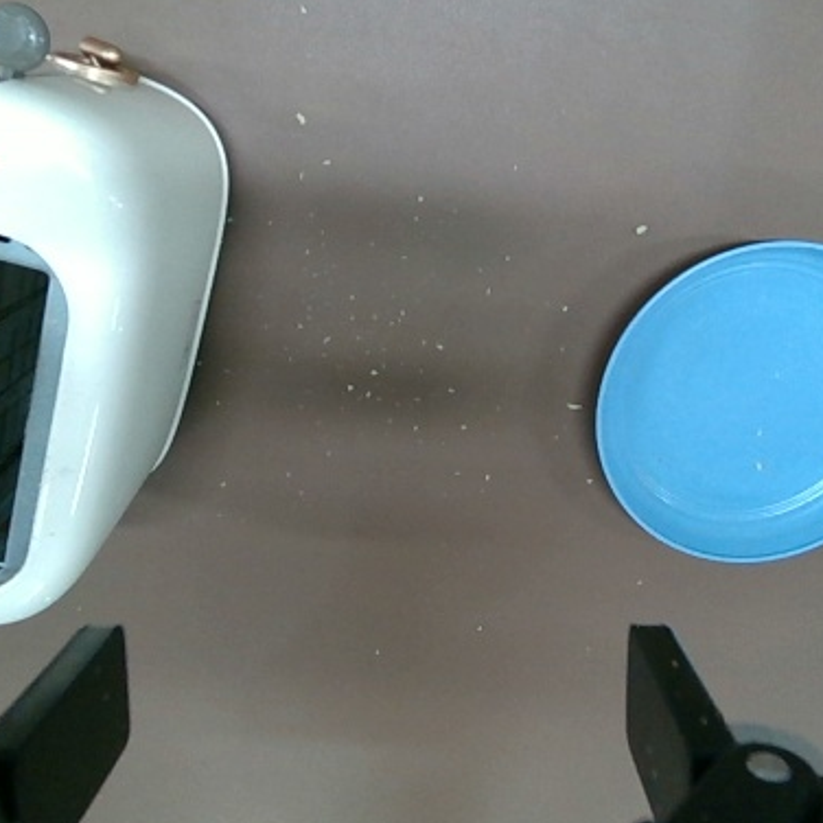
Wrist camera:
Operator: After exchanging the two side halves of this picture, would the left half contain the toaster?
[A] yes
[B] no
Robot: B
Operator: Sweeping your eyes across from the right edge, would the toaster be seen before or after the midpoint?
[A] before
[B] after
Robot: B
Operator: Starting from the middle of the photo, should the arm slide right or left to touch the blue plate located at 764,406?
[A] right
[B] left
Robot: A
